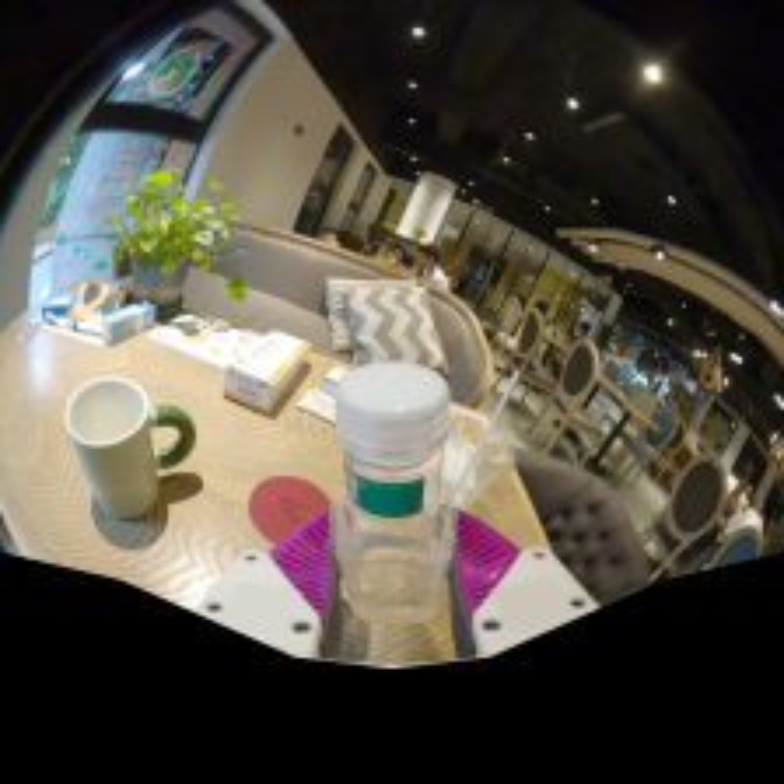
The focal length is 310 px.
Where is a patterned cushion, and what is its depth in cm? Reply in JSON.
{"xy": [386, 323], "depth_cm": 120.5}
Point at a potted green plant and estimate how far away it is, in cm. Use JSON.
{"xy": [166, 232], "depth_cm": 35.9}
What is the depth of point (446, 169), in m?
3.965
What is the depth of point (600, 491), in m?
0.667
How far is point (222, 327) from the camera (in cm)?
53.0
